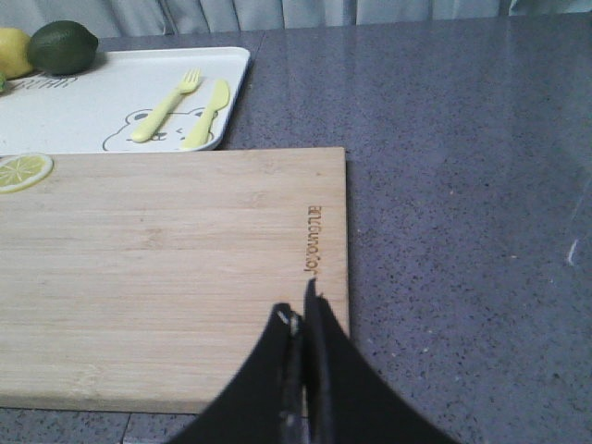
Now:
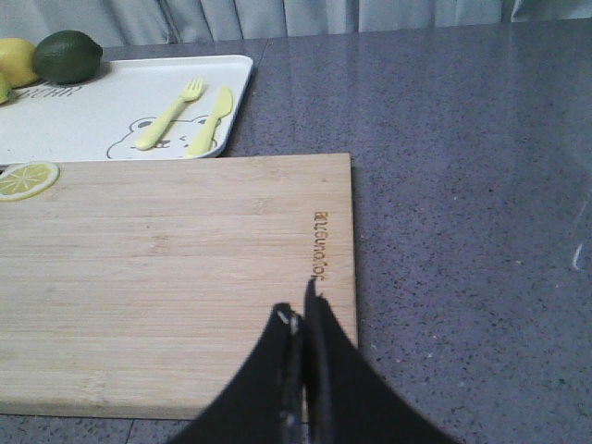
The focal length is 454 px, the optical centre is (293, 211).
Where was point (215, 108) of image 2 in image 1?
[212, 101]
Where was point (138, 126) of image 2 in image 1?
[134, 118]
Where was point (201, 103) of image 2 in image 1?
[197, 95]
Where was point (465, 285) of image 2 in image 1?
[460, 279]
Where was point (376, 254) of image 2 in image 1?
[371, 249]
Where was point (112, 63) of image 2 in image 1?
[108, 54]
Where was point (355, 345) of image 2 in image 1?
[348, 339]
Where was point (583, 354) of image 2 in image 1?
[577, 349]
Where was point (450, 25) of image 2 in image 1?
[448, 18]
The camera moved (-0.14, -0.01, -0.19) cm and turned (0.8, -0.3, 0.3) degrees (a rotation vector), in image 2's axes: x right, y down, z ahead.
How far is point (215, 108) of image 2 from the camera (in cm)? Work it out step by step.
In image 1: (212, 101)
Lens distortion: small
Without the rotation = (212, 101) rotated by (-0.8, 0.3, -0.3) degrees = (214, 108)
Disparity in x = 214 - 215 = -1 px, too small to triangulate
Estimated depth ≈ 52.8 cm
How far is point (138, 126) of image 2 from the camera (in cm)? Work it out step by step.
In image 1: (134, 118)
Lens distortion: small
Without the rotation = (134, 118) rotated by (-0.8, 0.3, -0.3) degrees = (137, 126)
Disparity in x = 137 - 138 = -1 px, too small to triangulate
Estimated depth ≈ 51.8 cm
